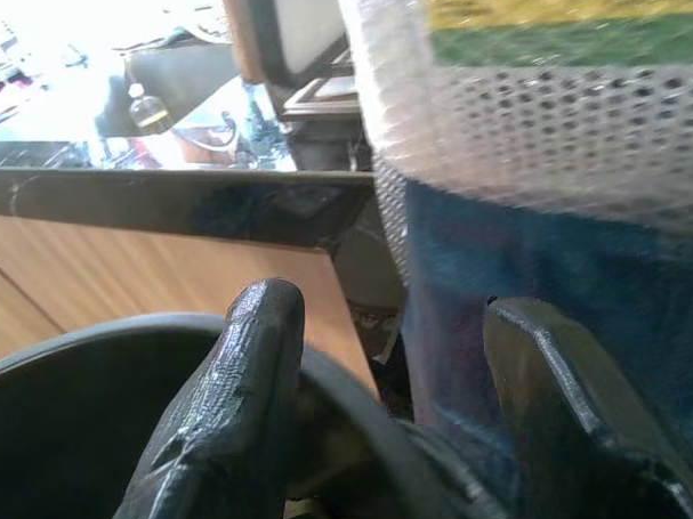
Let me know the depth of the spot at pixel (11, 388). ~20.2 centimetres
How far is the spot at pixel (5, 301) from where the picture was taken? ~92.8 centimetres
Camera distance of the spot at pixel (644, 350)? ~21.8 centimetres
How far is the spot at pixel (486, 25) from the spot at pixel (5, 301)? ~107.3 centimetres
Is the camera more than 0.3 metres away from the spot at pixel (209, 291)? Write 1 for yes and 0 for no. 1
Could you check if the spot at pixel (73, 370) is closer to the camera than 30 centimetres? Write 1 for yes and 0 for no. 1
